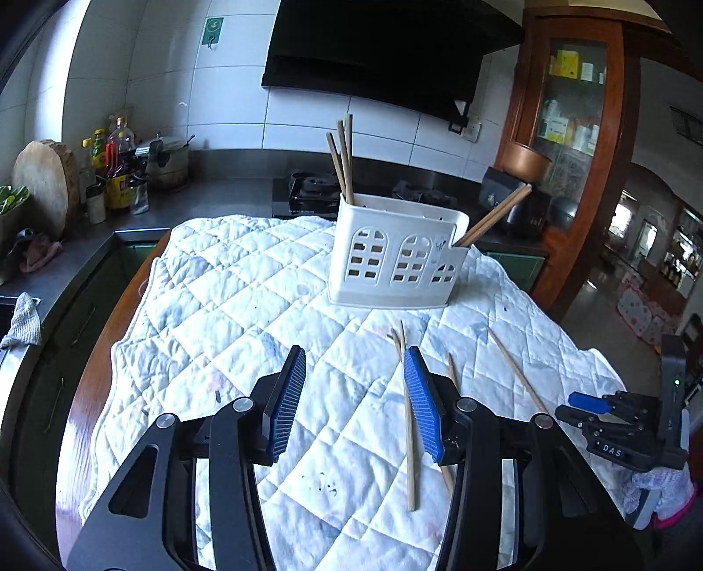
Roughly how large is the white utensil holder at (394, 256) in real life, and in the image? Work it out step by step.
Real size ≈ 15.7 cm
Edges: (391, 308), (407, 201)
Size in pixels = √((407 − 391)² + (308 − 201)²) = 108 px
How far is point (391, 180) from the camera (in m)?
1.157
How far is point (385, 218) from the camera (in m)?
0.314
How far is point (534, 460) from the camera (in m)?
0.046
